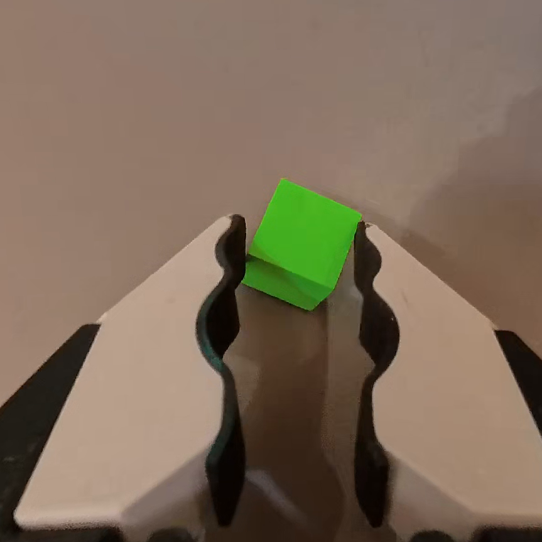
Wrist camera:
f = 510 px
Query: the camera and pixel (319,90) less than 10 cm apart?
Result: No
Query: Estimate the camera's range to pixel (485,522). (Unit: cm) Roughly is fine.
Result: 6 cm.
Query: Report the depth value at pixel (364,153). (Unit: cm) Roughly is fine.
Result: Estimated at 19 cm.
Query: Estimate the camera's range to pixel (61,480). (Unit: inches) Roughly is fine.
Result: 3 in, roughly.
